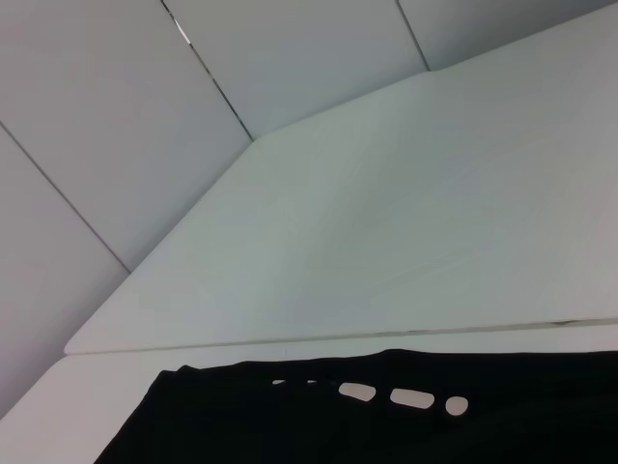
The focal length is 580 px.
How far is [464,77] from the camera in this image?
880 millimetres

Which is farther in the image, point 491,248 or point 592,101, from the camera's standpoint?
point 592,101

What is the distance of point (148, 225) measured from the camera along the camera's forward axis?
1.045m

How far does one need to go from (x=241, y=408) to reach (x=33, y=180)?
0.593 meters

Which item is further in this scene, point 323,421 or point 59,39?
point 59,39

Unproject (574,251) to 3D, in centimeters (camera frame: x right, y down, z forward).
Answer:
(19.4, 1.3, 44.2)

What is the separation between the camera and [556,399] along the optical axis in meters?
0.338

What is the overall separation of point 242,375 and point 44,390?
0.374 metres

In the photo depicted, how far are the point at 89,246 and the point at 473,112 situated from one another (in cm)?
63.0

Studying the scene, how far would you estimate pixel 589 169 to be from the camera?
0.518 metres

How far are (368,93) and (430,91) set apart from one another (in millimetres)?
189

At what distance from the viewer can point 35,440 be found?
0.663 meters

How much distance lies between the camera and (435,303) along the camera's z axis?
478 millimetres

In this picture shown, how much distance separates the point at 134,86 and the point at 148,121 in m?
0.063

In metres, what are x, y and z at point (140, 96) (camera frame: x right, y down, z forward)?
(-0.311, -0.248, 1.053)

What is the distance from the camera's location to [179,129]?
3.647 ft

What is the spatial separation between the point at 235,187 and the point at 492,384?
2.473 ft

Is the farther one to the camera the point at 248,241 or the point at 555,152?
the point at 248,241

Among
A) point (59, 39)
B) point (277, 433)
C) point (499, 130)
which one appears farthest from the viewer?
point (59, 39)

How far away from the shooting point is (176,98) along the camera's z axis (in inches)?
43.80

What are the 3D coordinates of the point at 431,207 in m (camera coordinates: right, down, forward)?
(0.122, -0.029, 0.611)

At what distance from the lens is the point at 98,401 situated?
2.146 ft

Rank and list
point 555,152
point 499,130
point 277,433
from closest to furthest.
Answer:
point 277,433, point 555,152, point 499,130
